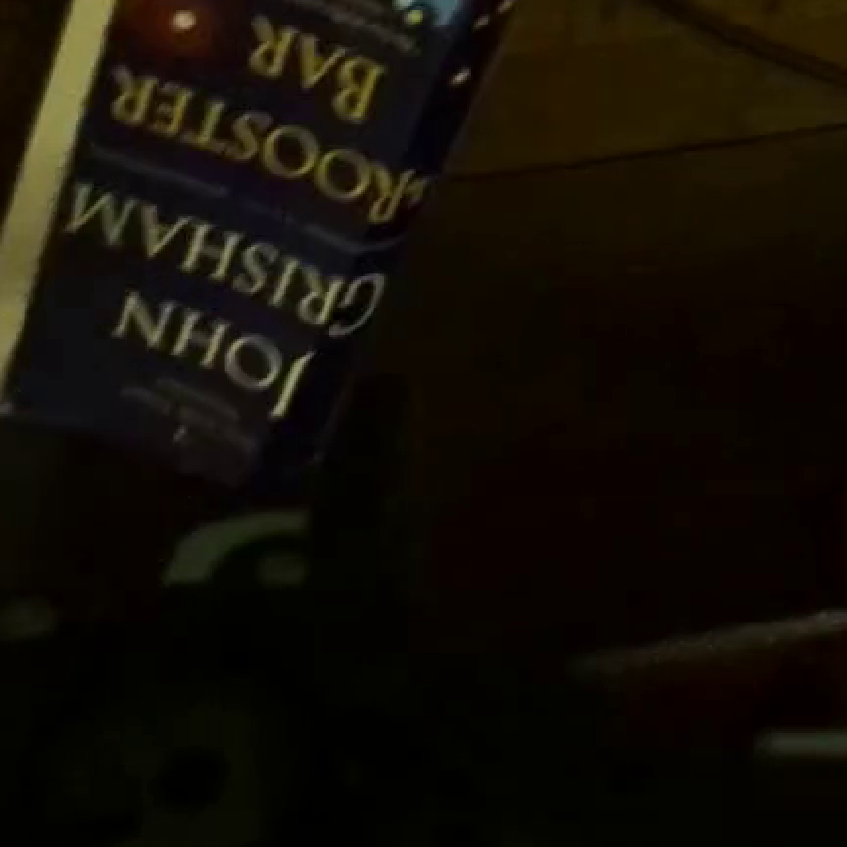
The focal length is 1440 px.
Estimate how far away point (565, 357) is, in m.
0.47
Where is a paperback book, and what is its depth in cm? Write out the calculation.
Position in the image: (240, 114)
Edge pixels: (58, 47), (427, 195)
Apparent size = √((427 − 58)² + (195 − 47)²) = 398 px
Physical size ≈ 9.9 cm
Depth = focal length × physical size ÷ apparent size = 1440 × 9.9 ÷ 398 = 35.8 cm
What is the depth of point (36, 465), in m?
0.45
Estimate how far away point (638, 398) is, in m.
0.48
